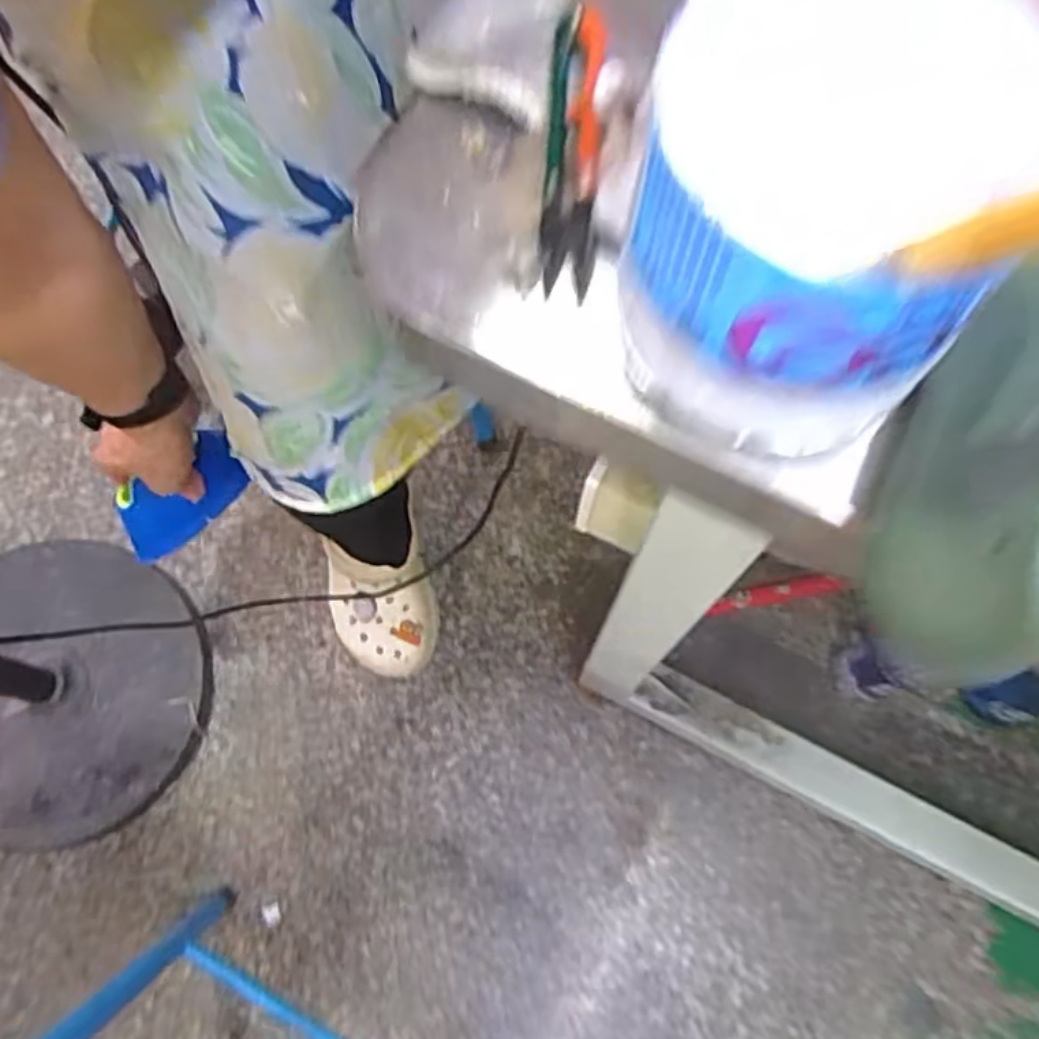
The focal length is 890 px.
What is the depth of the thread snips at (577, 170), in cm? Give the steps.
Edges: (592, 6), (577, 302)
Real size ≈ 10.2 cm
Apparent size = sqrt((592 - 577)^2 + (302 - 6)^2) = 296 px
Depth = focal length * real size / apparent size = 890 * 10.2 / 296 = 30.7 cm
